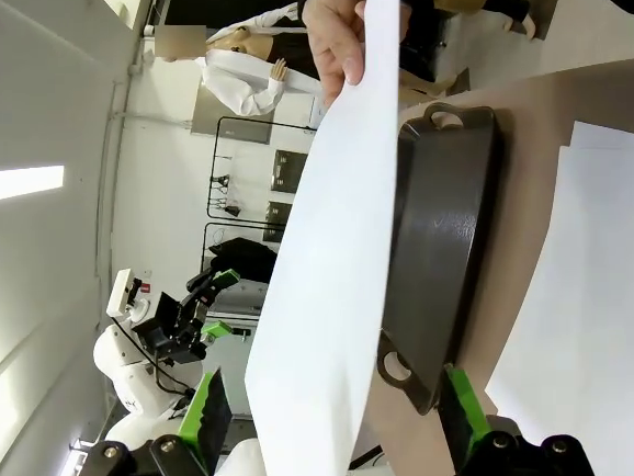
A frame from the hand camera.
**Question:** When you look at this photo, can you tell me which of the two, point [55, 119] or point [154, 102], is positioned farther away from the camera that took it?
**Answer:** My answer is point [154, 102].

**Question:** Which one is more in the foreground, point [488, 357] or point [548, 354]?
**Answer:** Looks like point [548, 354].

**Question:** Give the depth of point [52, 303] relative to the camera.
**Answer:** Point [52, 303] sits about 287.8cm away.

**Question:** Give me the range from the camera to point [565, 87].
**Answer:** 31.0cm or so.

**Question:** Straight-line distance, point [52, 303] to point [439, 210]?
**Answer:** Best guess: 345.3cm.

**Question:** Give an estimate of the distance between point [565, 87] and point [154, 102].
**Answer:** The distance is about 428.4cm.

**Question:** how far away is point [439, 210] from the camera in this shot
**Answer:** Close to 54.5cm.

